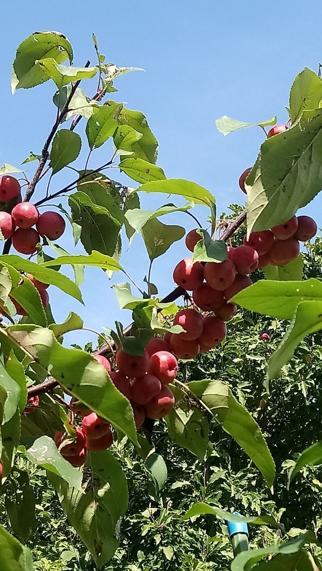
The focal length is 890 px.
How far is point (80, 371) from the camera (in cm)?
58.7
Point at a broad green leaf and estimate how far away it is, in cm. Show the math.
Position in the image: (77, 375)
Endpoints: (9, 326), (136, 431)
Span in pixels = √((136 - 9)² + (431 - 326)²) = 165 px
Real span ≈ 10.8 cm
Depth = focal length · real span / span in pixels = 890 · 10.8 / 165 = 58.3 cm
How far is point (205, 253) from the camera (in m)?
0.644
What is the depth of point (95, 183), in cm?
88.8
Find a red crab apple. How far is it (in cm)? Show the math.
Position in the image: (163, 366)
Endpoints: (157, 352), (170, 382)
Span in pixels = √((170 - 157)² + (382 - 352)²) = 33 px
Real span ≈ 2.5 cm
Depth = focal length · real span / span in pixels = 890 · 2.5 / 33 = 67.4 cm
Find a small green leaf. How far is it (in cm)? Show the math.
Position in the image: (180, 190)
Endpoints: (139, 186), (213, 196)
Span in pixels = √((213 - 139)² + (196 - 186)²) = 75 px
Real span ≈ 5.6 cm
Depth = focal length · real span / span in pixels = 890 · 5.6 / 75 = 66.5 cm
